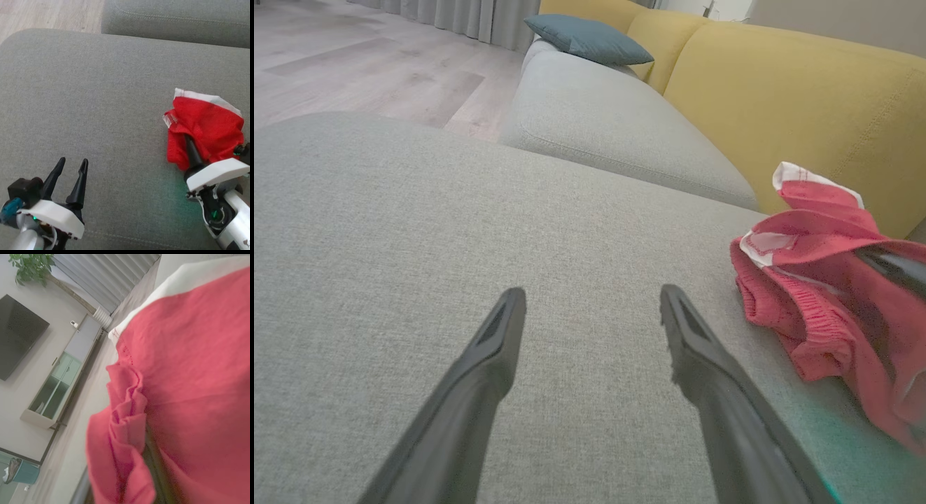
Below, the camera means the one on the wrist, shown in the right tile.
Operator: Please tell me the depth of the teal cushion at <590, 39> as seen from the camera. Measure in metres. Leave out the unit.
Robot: 1.556
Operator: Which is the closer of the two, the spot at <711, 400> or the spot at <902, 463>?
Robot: spot at <711, 400>
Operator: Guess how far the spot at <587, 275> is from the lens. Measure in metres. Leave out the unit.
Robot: 0.261
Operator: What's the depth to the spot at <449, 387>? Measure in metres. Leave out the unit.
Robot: 0.069
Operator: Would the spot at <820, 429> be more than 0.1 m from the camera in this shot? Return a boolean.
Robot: true
